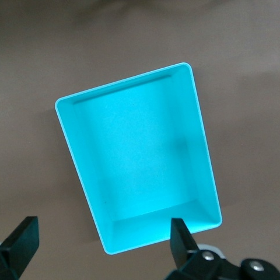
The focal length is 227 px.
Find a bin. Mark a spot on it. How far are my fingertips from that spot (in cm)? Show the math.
Where the fingertips would meet: pixel (106, 223), depth: about 16.4 cm
Bin: pixel (138, 157), depth: about 50.9 cm
Forward = object depth - fingertip depth = 50.9 - 16.4 = 34.5 cm
Right of the fingertips: about 4.8 cm
Down from the fingertips: about -2.2 cm
Straight-line distance = sqrt(forward^2 + right^2 + down^2) = sqrt(34.5^2 + 4.8^2 + (-2.2)^2) = 34.9 cm
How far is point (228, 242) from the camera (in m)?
0.56
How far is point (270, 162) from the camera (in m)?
0.52
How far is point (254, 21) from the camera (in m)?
0.46
